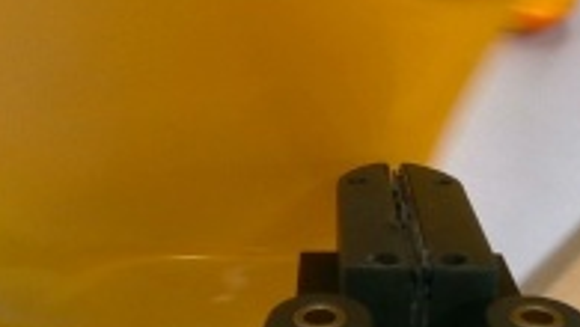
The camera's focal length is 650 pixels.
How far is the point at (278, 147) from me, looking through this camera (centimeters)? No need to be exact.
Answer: 15
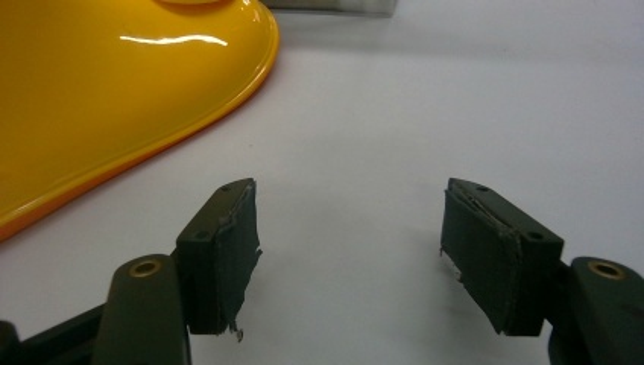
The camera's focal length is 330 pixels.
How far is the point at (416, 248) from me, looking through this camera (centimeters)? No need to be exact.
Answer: 12
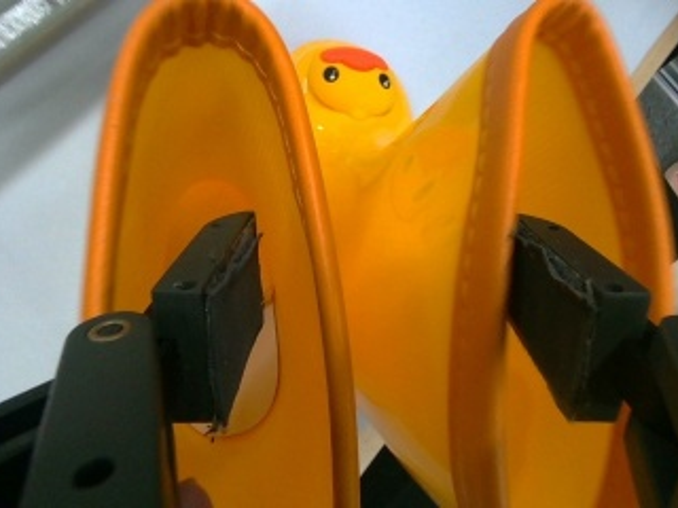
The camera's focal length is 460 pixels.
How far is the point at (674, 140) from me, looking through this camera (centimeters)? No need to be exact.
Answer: 118
